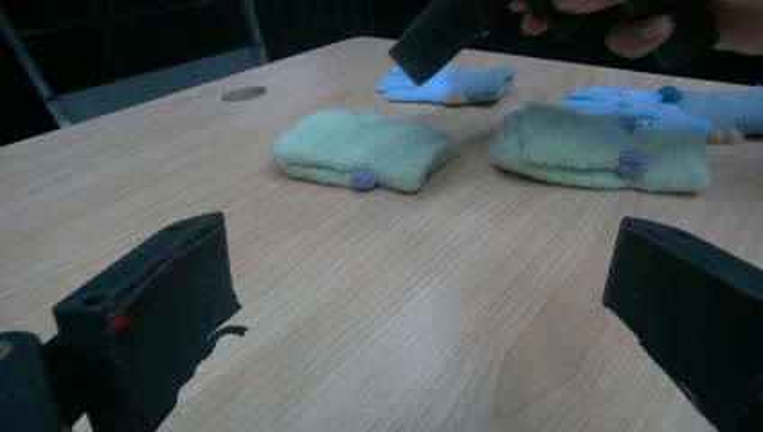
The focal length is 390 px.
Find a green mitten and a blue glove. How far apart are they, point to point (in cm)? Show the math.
Green mitten: pixel (346, 148), depth: about 25.5 cm
Blue glove: pixel (456, 85), depth: about 35.1 cm
Offset in the image plane: about 11.6 cm
Depth offset = 35.1 - 25.5 = 9.6 cm
Straight-line distance = sqrt(offset in the image plane^2 + depth offset^2) = sqrt(11.6^2 + 9.6^2) = 15.1 cm
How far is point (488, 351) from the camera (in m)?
0.146
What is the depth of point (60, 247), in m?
0.225
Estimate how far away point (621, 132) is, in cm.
23.2
